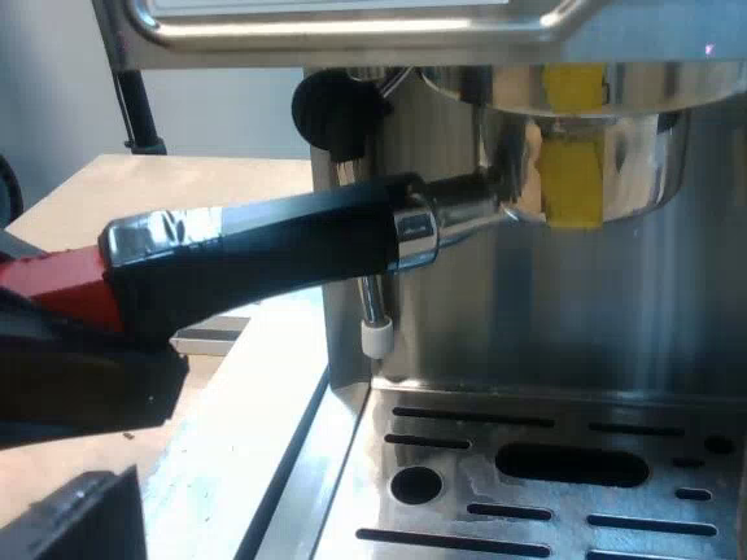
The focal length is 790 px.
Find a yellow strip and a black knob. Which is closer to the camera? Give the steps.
Yellow strip: pixel (573, 170), depth ≈ 20.1 cm
Black knob: pixel (331, 112), depth ≈ 26.4 cm
Depths: 20.1 < 26.4
Answer: yellow strip
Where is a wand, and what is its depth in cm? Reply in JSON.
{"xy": [372, 324], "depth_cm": 31.4}
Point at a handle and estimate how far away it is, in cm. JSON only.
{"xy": [272, 246], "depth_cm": 19.8}
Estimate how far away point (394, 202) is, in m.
0.209
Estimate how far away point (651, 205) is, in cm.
21.0
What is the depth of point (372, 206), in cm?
20.7
